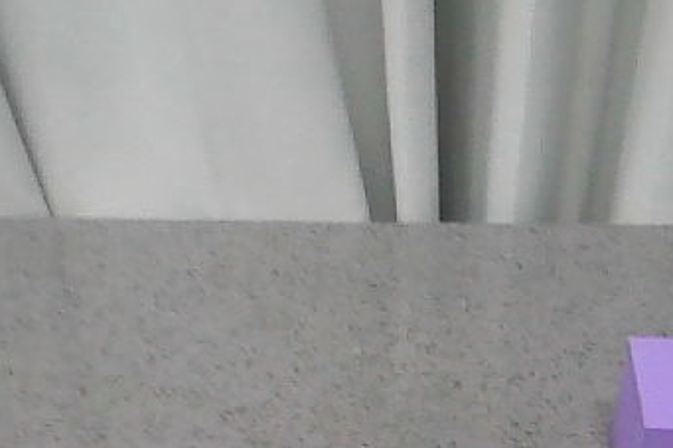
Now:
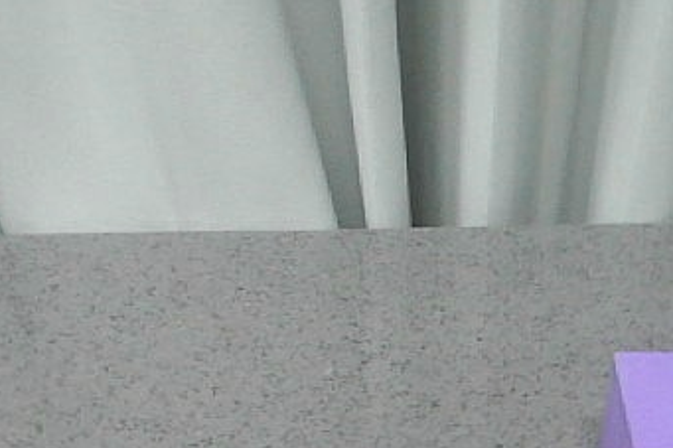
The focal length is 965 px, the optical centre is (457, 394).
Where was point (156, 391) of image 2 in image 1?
[194, 362]
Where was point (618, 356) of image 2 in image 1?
[633, 340]
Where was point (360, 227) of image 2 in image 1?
[391, 221]
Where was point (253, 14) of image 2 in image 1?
[298, 12]
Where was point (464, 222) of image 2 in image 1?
[491, 218]
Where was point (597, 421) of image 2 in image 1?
[610, 404]
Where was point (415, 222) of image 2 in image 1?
[444, 217]
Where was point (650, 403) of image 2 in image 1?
[658, 382]
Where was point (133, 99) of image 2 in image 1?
[181, 90]
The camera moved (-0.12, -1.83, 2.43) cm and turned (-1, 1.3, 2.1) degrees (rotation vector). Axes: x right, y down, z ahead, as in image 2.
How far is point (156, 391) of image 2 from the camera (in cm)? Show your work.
Match in image 1: (194, 362)
Lens distortion: small
With the camera's turn undone = (194, 362) rotated by (1, -1.3, -2.1) degrees = (169, 355)
Parallax in y = 355 − 391 = -36 px
Pixels from centre = 355 − 394 = -39 px
Depth = (focal length × move down − pixels from centre × move ahead) ÷ parallax = (965 × (-1.83) − (-39) × 2.43) ÷ (-36) = (-1765.95 − (-94.77)) ÷ (-36) = -1671.18 ÷ (-36) = 46.4 cm
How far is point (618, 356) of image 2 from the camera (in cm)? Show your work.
Match in image 1: (633, 340)
Lens distortion: small
With the camera's turn undone = (633, 340) rotated by (1, -1.3, -2.1) degrees = (608, 317)
Parallax in y = 317 − 356 = -39 px
Pixels from centre = 317 − 394 = -77 px
Depth = (focal length × move down − pixels from centre × move ahead) ÷ parallax = (965 × (-1.83) − (-77) × 2.43) ÷ (-39) = (-1765.95 − (-187.11)) ÷ (-39) = -1578.84 ÷ (-39) = 40.5 cm
